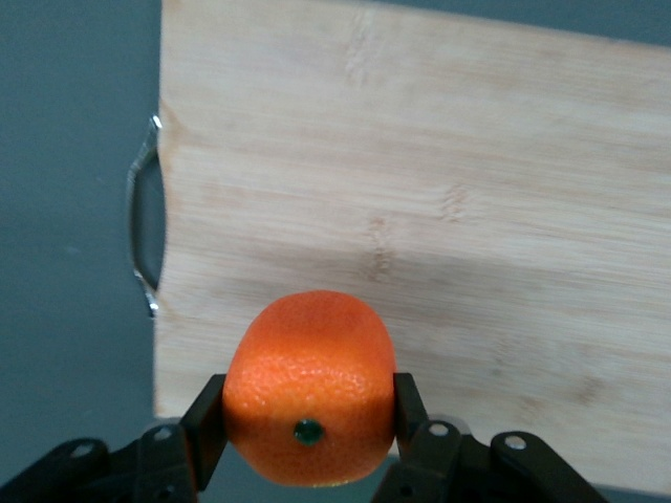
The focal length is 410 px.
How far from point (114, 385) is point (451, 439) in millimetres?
229

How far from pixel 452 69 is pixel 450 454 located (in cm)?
16.2

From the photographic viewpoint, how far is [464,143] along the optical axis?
0.195m

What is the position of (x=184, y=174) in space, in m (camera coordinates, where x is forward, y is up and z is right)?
(0.206, 0.041, -0.079)

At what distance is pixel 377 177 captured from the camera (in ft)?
0.662

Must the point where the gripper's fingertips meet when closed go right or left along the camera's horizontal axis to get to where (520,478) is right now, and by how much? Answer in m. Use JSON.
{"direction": "right", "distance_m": 0.053}

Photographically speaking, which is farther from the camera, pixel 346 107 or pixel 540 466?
pixel 346 107

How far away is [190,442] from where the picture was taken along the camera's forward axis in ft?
0.395

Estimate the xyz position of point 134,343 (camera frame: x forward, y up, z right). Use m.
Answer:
(0.247, -0.053, -0.125)

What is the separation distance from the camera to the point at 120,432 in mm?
265

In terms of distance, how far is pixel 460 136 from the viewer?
0.195 metres

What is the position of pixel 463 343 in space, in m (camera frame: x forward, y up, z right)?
(0.225, -0.048, 0.069)

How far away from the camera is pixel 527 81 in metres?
0.187

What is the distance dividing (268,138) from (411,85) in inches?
2.85

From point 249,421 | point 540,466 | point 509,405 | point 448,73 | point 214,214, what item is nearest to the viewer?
point 540,466

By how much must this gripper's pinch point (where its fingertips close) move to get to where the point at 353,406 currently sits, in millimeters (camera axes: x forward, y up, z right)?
(-31, 13, 15)

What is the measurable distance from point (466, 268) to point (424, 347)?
0.050 meters

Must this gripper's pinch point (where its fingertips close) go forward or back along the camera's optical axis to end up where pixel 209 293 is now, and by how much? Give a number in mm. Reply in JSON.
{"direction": "forward", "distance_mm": 59}

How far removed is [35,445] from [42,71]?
23.7cm

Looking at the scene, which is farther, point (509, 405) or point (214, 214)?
point (509, 405)

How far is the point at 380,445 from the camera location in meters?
0.140

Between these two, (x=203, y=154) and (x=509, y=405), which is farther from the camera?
(x=509, y=405)

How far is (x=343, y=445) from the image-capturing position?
0.440ft

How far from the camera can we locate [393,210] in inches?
8.11

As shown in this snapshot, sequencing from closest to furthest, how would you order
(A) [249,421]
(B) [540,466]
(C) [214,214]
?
(B) [540,466], (A) [249,421], (C) [214,214]

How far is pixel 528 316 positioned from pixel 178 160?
0.201 metres

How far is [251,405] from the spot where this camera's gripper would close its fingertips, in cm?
3.8
